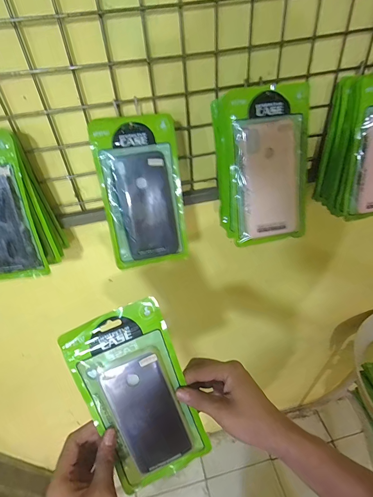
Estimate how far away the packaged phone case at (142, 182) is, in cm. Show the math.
Opposite edges: (129, 117), (150, 263)
Real size: about 21.7 cm
Size in pixels = sqrt((150 - 129)^2 + (263 - 117)^2) = 148 px
Focal length: about 290 px
Distance = focal length * real size / size in pixels = 290 * 21.7 / 148 = 42.5 cm
